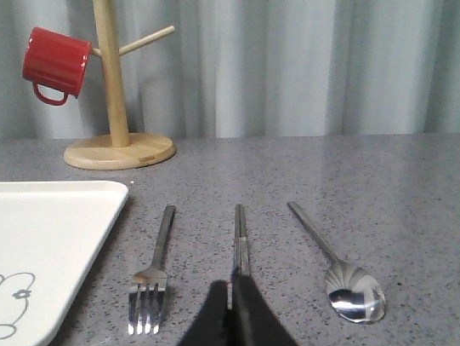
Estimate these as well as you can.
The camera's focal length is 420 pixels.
**Question:** To swap the spoon at (355, 293) and the fork at (145, 296), which way should someone at the camera slide the fork at (145, 296), right or left?
**Answer:** right

**Question:** Suppose the image were accidentally flipped horizontally. Would the spoon at (355, 293) then show up to the left or right of the fork at (145, 296)?
**Answer:** left

**Question:** As a diptych made by cutting this image in two, which panel shows the part of the tray at (30, 238), left or right?
**Answer:** left

